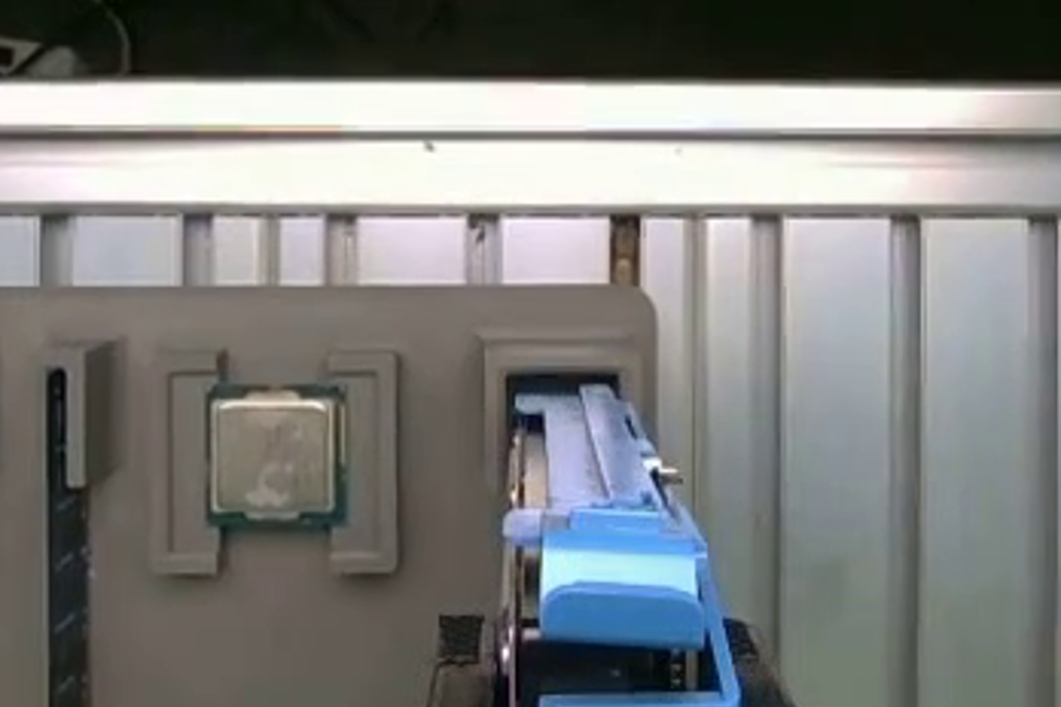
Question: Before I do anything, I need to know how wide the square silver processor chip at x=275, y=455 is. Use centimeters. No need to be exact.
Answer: 4 cm

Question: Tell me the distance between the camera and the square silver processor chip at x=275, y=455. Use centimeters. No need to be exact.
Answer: 32 cm

